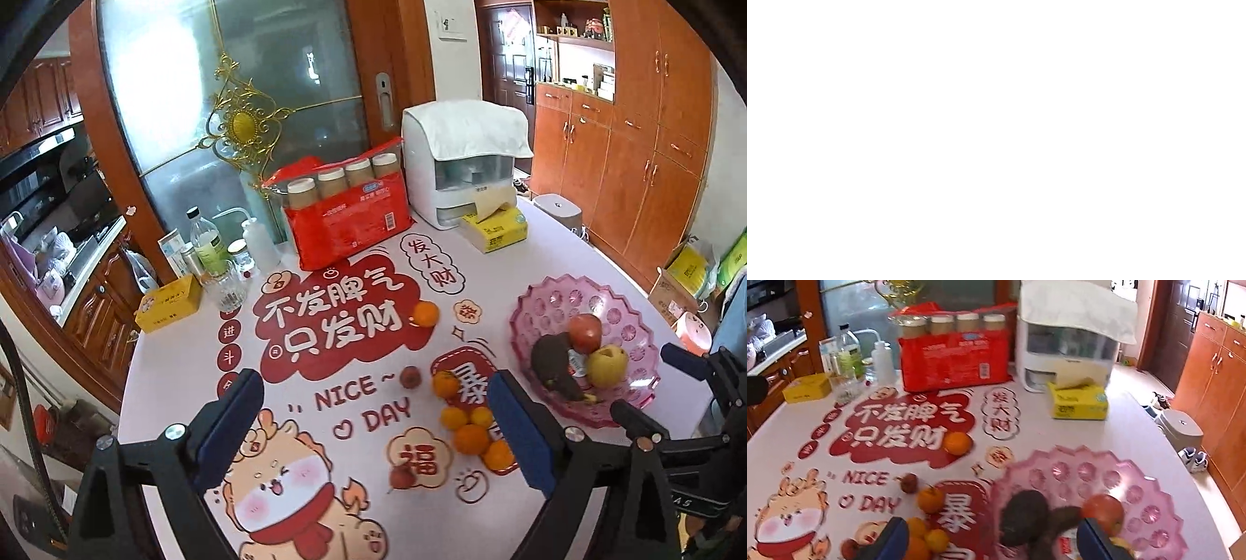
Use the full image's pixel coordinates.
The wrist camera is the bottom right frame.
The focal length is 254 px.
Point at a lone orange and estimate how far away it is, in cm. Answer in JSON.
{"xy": [958, 443], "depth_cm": 44.7}
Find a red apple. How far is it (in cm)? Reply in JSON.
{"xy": [1104, 510], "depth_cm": 30.4}
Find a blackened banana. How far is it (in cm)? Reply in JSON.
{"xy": [1033, 526], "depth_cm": 27.5}
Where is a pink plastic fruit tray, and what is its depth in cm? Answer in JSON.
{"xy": [1075, 464], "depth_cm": 38.0}
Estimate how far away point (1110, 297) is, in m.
0.479
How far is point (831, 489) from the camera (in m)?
0.394
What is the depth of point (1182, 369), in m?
2.119
